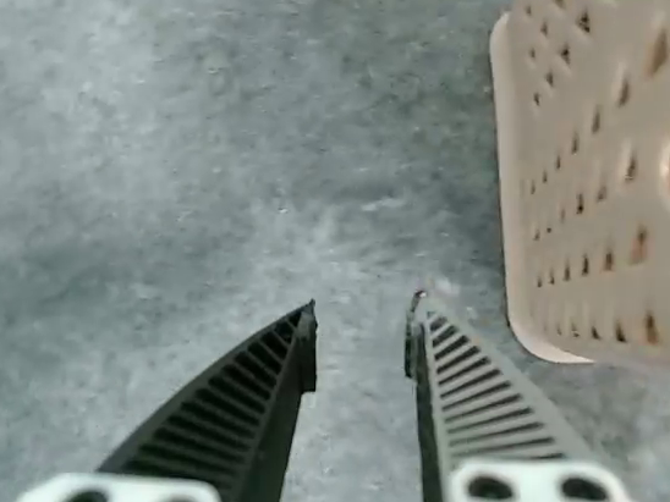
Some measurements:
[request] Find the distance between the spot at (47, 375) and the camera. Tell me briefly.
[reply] The spot at (47, 375) is at a depth of 22.6 centimetres.
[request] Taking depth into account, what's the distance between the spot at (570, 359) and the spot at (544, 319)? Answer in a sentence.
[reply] A string stretched from the spot at (570, 359) to the spot at (544, 319) would measure 3.2 centimetres.
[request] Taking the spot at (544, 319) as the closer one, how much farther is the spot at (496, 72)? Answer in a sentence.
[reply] Measured from the camera, the spot at (496, 72) sits behind the spot at (544, 319) by 3.1 centimetres.
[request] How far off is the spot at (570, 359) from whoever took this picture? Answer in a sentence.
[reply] In this image, the depth of the spot at (570, 359) is roughly 20.2 centimetres.
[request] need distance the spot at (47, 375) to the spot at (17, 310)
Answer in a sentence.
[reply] The segment joining the spot at (47, 375) and the spot at (17, 310) has a length of 3.0 centimetres.
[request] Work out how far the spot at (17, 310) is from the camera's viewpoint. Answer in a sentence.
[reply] The range from the camera to the spot at (17, 310) is 23.1 centimetres.
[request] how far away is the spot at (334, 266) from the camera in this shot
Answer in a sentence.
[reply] The spot at (334, 266) lies at roughly 21.9 centimetres from the camera.
